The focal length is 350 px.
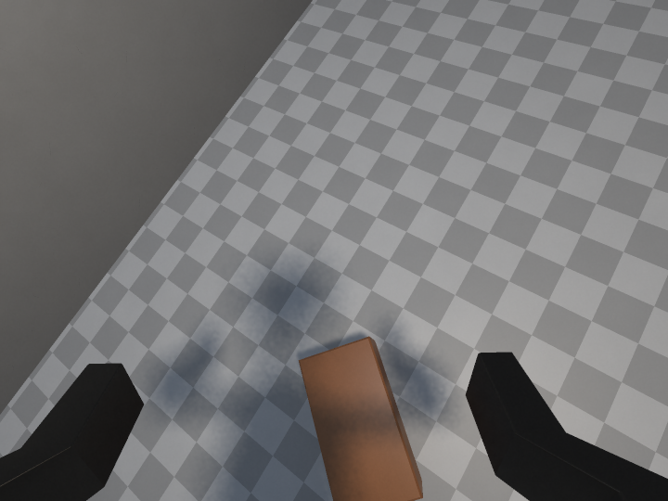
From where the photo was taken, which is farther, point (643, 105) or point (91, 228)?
point (91, 228)

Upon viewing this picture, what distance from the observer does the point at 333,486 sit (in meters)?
0.19

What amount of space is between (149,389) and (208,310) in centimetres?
7.4

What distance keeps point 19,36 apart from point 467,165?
49.5 centimetres

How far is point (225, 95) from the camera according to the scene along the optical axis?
0.65 meters

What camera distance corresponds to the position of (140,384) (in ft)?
0.90

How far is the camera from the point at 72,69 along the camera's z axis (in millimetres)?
436

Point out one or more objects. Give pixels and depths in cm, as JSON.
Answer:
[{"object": "block", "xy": [359, 425], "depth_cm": 19.9}]

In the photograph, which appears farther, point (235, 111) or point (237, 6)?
point (237, 6)

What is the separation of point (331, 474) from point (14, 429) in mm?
280

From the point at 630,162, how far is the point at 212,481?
37.3 cm

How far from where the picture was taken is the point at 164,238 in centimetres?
31.6

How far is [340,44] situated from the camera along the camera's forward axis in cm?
34.8

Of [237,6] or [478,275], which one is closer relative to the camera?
[478,275]

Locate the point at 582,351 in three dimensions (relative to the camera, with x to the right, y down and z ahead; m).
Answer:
(0.157, 0.064, 0.219)

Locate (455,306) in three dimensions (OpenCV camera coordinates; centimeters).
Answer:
(8.5, 4.0, 24.4)

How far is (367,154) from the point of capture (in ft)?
0.98

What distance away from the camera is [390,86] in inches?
12.50
